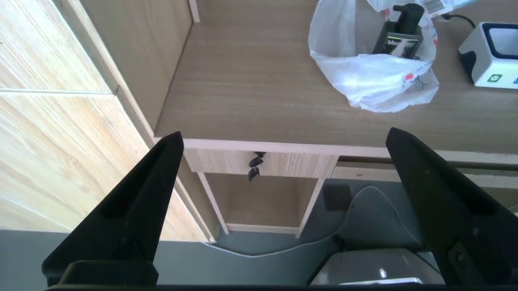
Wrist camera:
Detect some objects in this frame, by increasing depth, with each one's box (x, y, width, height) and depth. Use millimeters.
wooden cabinet: [0, 0, 217, 242], 322 mm
white plastic bag: [308, 0, 131, 112], 556 mm

